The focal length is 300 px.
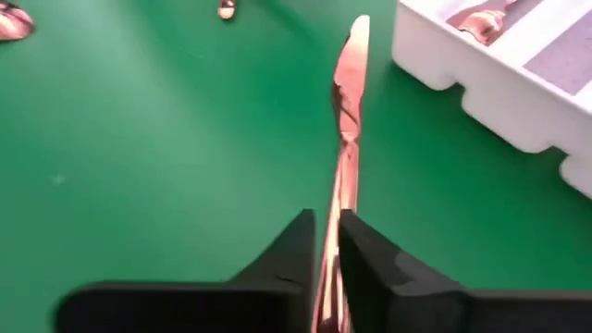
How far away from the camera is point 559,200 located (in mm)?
151

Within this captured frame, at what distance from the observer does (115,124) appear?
0.181m

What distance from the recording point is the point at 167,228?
14.8 centimetres

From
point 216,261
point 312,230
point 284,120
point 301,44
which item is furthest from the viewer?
point 301,44

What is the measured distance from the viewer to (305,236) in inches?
3.20

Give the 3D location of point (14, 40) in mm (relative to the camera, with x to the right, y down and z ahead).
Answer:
(-207, -93, 217)

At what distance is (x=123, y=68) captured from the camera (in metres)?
0.204

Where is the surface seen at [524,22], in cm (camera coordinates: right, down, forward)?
(16.3, -10.4, 21.3)

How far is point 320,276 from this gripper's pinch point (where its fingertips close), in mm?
35

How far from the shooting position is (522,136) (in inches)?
5.97

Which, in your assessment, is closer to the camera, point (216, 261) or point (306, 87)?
point (216, 261)

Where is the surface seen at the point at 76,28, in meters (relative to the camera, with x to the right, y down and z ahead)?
(-0.168, -0.106, 0.225)

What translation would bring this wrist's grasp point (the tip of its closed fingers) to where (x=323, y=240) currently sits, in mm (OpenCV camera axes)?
(2, 16, 33)

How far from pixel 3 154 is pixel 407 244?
0.227 meters

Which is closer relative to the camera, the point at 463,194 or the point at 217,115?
the point at 463,194

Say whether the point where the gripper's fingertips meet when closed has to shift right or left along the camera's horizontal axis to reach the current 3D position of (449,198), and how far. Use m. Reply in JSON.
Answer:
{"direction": "right", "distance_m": 0.067}

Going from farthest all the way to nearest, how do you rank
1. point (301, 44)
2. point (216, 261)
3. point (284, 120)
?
point (301, 44) → point (284, 120) → point (216, 261)

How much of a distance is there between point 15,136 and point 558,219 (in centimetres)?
30.1

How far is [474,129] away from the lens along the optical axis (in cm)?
17.5

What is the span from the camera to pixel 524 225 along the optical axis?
5.71 inches

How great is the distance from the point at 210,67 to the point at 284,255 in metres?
0.173

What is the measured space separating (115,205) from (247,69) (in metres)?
0.116

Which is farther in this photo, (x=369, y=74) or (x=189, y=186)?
(x=369, y=74)

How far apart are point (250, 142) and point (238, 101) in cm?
3.4

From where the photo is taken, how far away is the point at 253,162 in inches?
6.55

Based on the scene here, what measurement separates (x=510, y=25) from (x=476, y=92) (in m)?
0.098

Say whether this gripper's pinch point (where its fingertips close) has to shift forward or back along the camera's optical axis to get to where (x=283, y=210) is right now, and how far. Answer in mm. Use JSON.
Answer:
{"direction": "forward", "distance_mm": 42}
